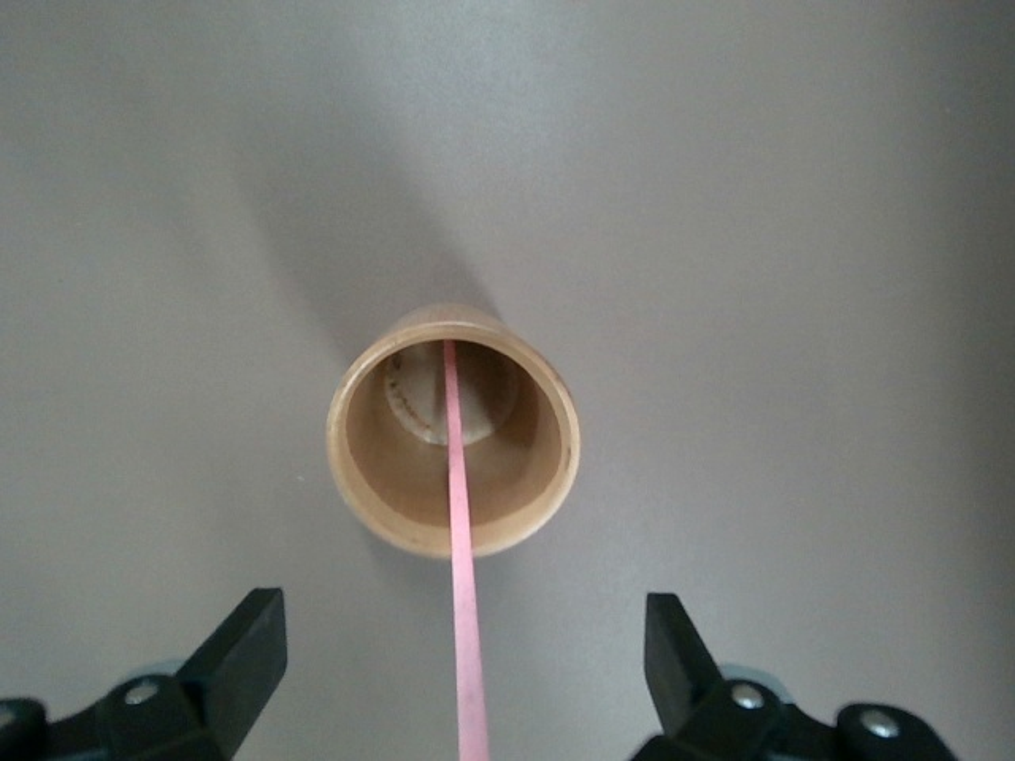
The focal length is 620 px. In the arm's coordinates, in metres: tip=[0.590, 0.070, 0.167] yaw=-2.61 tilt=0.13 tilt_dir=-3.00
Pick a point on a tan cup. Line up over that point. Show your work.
Tan cup: at (527, 479)
Where the gripper would land: (466, 573)
Error right in the image ≈ 0.026 m
Error up in the image ≈ 0.011 m
Image right, in the arm's axes = (cos(yaw), sin(yaw)) = (cos(-2.61), sin(-2.61)) = (-0.862, -0.507)
Image up, in the arm's axes = (-sin(yaw), cos(yaw)) = (0.507, -0.862)
Move = error right × image right + error up × image up = 0.026 × (-0.862, -0.507) + 0.011 × (0.507, -0.862) = (-0.017, -0.023) m
Target = tip + move = (0.590, 0.070) + (-0.017, -0.023) = (0.573, 0.047) m
Distance to move = √((-0.017)² + (-0.023)²) = 0.029 m
Lined up to begin with (within 0.02 m)? 0.029 ≥ 0.02, so no
